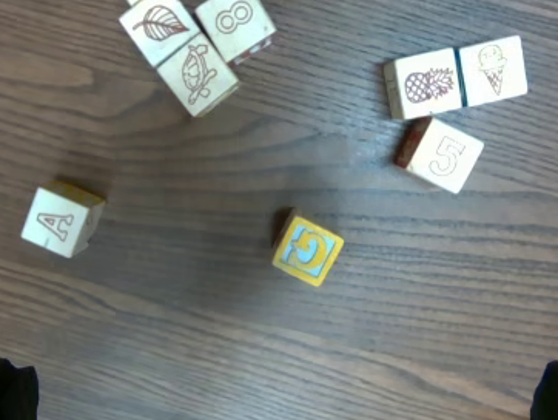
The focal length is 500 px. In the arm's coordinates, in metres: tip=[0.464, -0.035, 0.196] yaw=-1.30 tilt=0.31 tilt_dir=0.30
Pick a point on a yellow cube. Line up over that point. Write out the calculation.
Yellow cube: pixel (310, 244)
Where the gripper would land: (266, 219)
Offset right in the picture ≈ 0.023 m
Offset up in the picture ≈ -0.007 m
Picture right, in the arm's axes = (cos(yaw), sin(yaw)) = (cos(-1.30), sin(-1.30)) = (0.267, -0.964)
Picture up, in the arm's axes = (-sin(yaw), cos(yaw)) = (0.964, 0.267)
Move = offset right × picture right + offset up × picture up = 0.023 × (0.267, -0.964) + (-0.007) × (0.964, 0.267) = (-0.001, -0.024) m
New position = tip + move = (0.464, -0.035) + (-0.001, -0.024) = (0.463, -0.059) m
Distance to move = √((-0.001)² + (-0.024)²) = 0.024 m
Lined up to begin with (within 0.02 m)? 0.024 ≥ 0.02, so no
